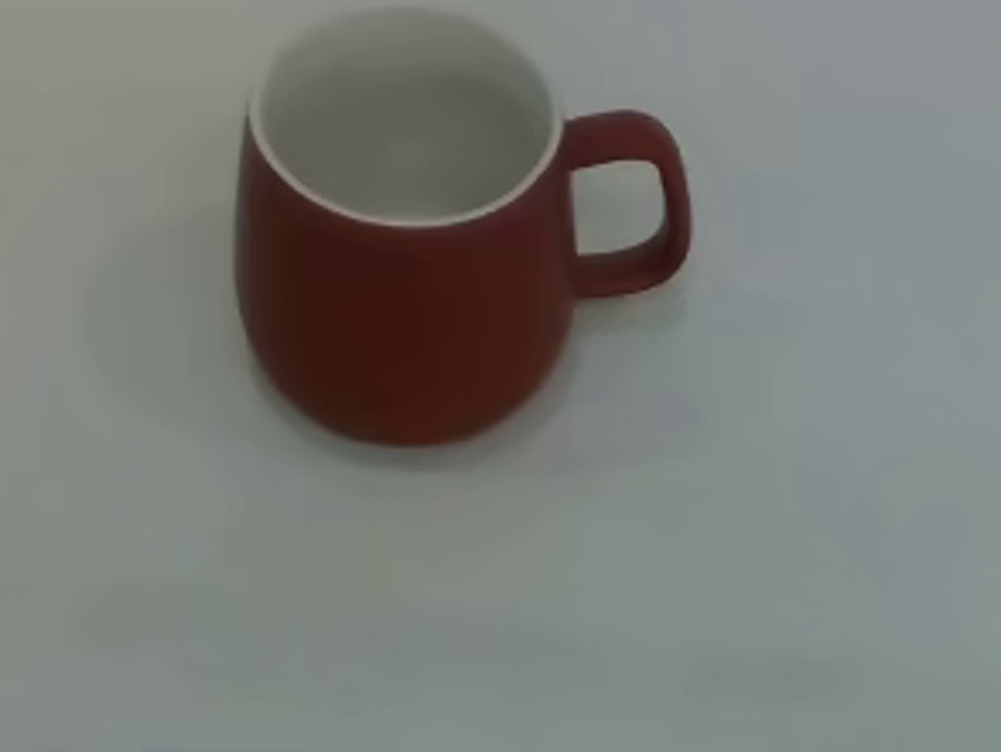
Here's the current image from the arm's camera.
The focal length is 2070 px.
- If this shot were displayed mirrored, like a selfie preview, is the red cup on the right or left of the handle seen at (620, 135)?
= right
- In a top-to-bottom list of what's in the photo, would the red cup be placed ahead of the handle?
= no
- Cropping away the lower part of the picture bit by bit, which of the red cup or the handle is the last to remain?
= the handle
- If things can only be pushed leftward in the camera's view, which of the red cup or the handle should be pushed to widen the gap between them?
= the red cup
